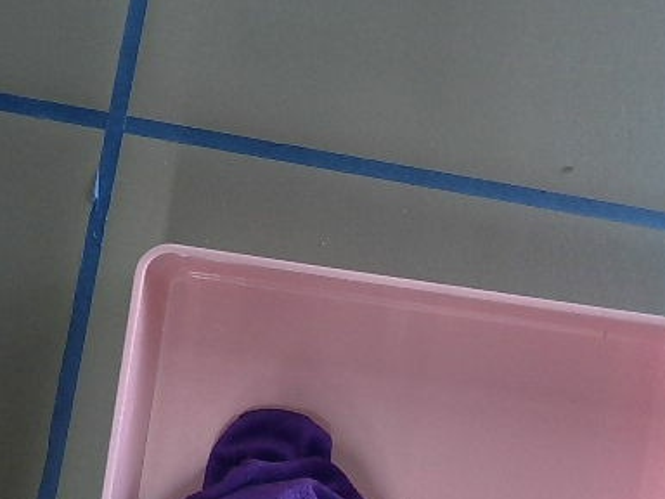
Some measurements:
How distant is the spot at pixel x=430, y=458 from the spot at pixel x=75, y=30, in cm? Return JSON.
=> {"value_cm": 31.1}
Find the depth of the spot at pixel x=75, y=30. Measure in cm. Return JSON.
=> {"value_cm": 44.0}
Compute the depth of the spot at pixel x=99, y=33 in camera coordinates. Measure in cm. Return JSON.
=> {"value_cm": 44.2}
